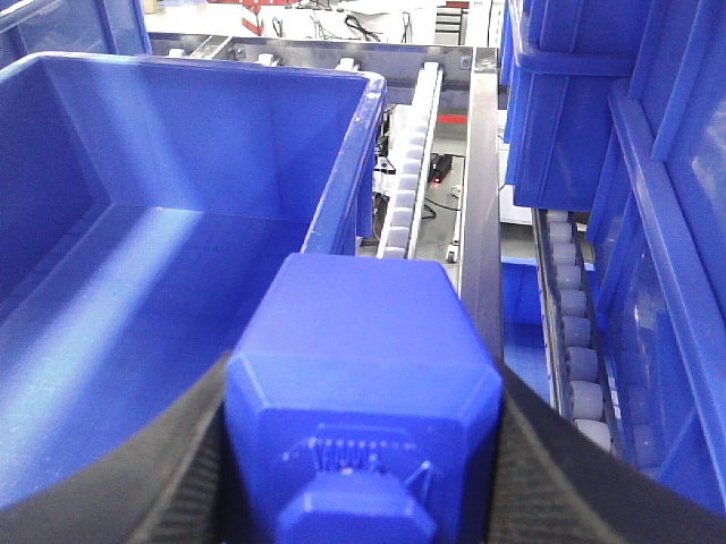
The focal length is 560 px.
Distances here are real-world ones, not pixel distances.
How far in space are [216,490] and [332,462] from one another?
0.065 feet

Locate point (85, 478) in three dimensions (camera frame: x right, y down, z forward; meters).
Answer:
(-0.034, 0.028, 0.070)

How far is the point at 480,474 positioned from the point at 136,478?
0.161ft

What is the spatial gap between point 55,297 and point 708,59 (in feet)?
1.770

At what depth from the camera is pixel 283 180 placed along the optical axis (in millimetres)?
574

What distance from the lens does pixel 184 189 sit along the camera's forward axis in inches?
23.76

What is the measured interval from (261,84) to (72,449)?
13.15 inches

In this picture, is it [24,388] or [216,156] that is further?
[216,156]

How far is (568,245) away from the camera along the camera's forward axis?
57.7cm

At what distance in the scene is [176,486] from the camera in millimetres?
69

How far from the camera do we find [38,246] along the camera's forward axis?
0.550m

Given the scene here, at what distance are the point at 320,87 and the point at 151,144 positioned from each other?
0.195 meters

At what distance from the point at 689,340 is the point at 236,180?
0.442 metres

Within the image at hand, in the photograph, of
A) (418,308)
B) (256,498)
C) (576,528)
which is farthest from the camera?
(418,308)

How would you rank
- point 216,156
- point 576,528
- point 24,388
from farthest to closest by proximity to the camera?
1. point 216,156
2. point 24,388
3. point 576,528

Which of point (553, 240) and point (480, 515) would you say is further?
point (553, 240)

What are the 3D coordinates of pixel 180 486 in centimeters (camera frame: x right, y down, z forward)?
(-2.3, 2.9, 7.0)

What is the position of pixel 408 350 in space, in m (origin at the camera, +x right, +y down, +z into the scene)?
(0.008, 0.016, 0.095)

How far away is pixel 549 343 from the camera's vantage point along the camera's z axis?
0.513 meters

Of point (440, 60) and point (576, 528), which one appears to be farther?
point (440, 60)

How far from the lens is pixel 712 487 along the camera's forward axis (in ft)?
0.860

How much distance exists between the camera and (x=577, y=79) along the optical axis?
0.504m

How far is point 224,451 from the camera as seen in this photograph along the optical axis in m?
0.087
